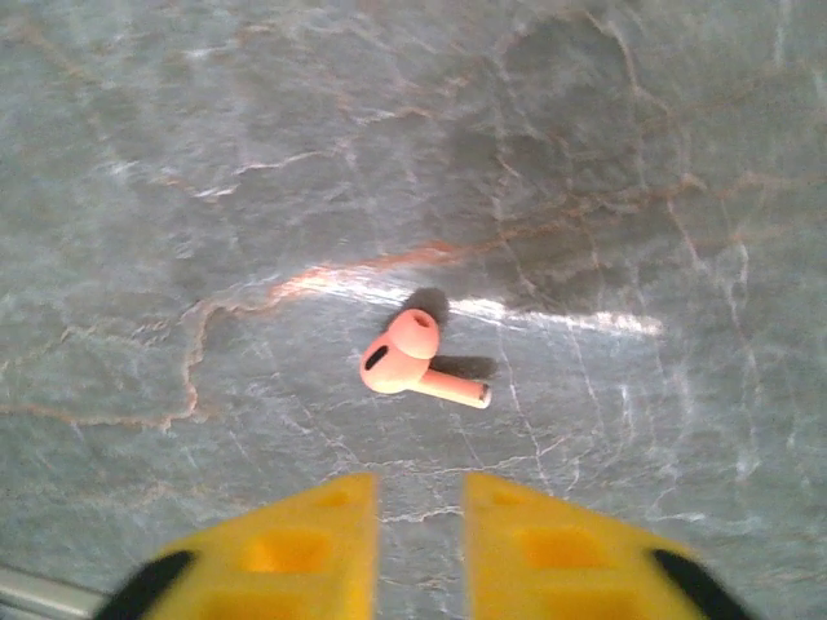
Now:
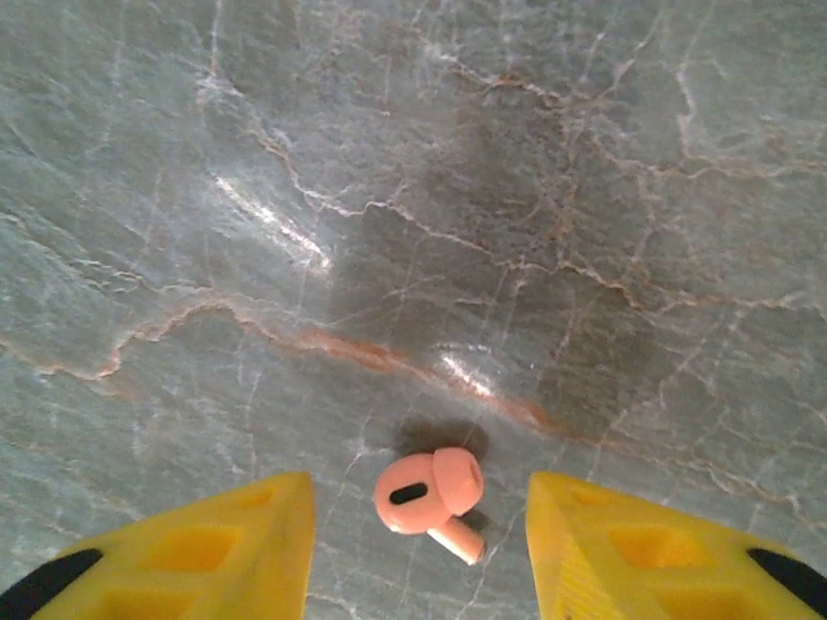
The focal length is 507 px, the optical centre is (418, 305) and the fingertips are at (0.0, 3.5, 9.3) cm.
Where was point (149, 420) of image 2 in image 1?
[236, 424]
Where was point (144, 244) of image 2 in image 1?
[155, 296]
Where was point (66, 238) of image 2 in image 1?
[121, 322]
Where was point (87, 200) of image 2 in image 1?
[115, 290]
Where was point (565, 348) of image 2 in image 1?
[415, 181]
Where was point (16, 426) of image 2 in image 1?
[177, 479]
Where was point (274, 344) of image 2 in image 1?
[258, 313]
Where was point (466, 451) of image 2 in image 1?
[413, 309]
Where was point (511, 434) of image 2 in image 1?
[437, 276]
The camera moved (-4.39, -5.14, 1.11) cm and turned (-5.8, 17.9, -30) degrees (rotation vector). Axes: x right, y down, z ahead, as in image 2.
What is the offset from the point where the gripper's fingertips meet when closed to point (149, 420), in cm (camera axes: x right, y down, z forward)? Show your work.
In image 1: (236, 424)
Lens distortion: small
Without the rotation = (236, 424) rotated by (5.8, -17.9, 30) degrees = (6, 219)
Shift in y = 219 - 420 = -201 px
Pixels from centre = 219 - 305 = -86 px
Depth = (focal length · move down - pixels from centre · move ahead) / shift = (507 · (-5.14) - (-86) · 1.11) / (-201) = (-2605.98 - (-95.46)) / (-201) = -2510.52 / (-201) = 12.5 cm
Right of the camera = (x - centre x) · depth / focal length = (149 - 418) · 12.5 / 507 = -6.6 cm
Down from the camera = (y - centre y) · depth / focal length = (420 - 305) · 12.5 / 507 = 2.8 cm
From the fingertips = (right, down, depth) - fingertips = (-6.6, 2.8, 12.5) - (0.0, 3.5, 9.3) = (-6.6, -0.7, 3.2) cm
Would the fingertips close on that exact spot? no
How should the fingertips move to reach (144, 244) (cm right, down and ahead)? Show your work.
In image 1: (155, 296)
Lens distortion: small
Without the rotation = (155, 296) rotated by (5.8, -17.9, 30) degrees = (-25, 22)
Shift in y = 22 - 244 = -222 px
Pixels from centre = 22 - 305 = -283 px
Depth = (focal length · move down - pixels from centre · move ahead) / shift = (507 · (-5.14) - (-283) · 1.11) / (-222) = (-2605.98 - (-314.13)) / (-222) = -2291.85 / (-222) = 10.3 cm
Right of the camera = (x - centre x) · depth / focal length = (144 - 418) · 10.3 / 507 = -5.6 cm
Down from the camera = (y - centre y) · depth / focal length = (244 - 305) · 10.3 / 507 = -1.2 cm
From the fingertips = (right, down, depth) - fingertips = (-5.6, -1.2, 10.3) - (0.0, 3.5, 9.3) = (-5.6, -4.7, 1.0) cm
Would the fingertips close on that exact spot? no
